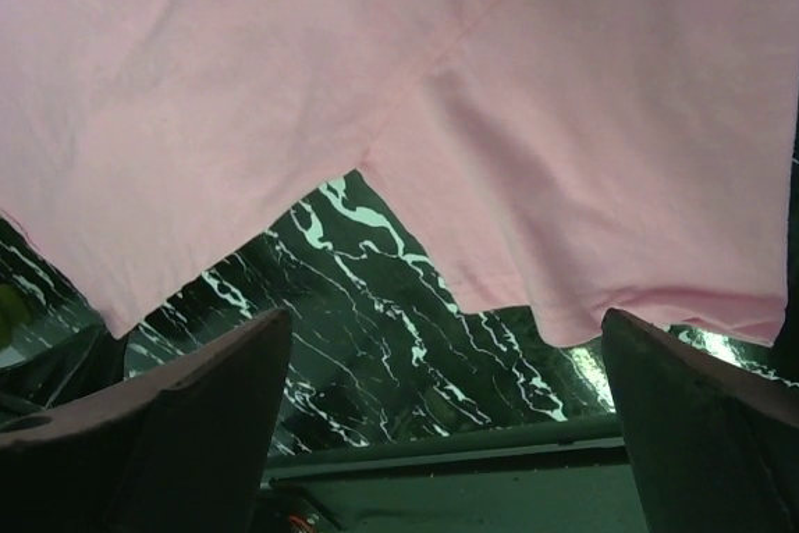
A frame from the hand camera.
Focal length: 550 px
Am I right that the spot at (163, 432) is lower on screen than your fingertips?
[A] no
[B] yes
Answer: [B]
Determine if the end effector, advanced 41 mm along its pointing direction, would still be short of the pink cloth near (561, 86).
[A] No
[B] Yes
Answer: [B]
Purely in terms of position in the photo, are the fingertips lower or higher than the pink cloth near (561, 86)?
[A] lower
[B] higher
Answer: [A]
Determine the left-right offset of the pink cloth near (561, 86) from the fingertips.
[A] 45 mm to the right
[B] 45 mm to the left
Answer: [A]
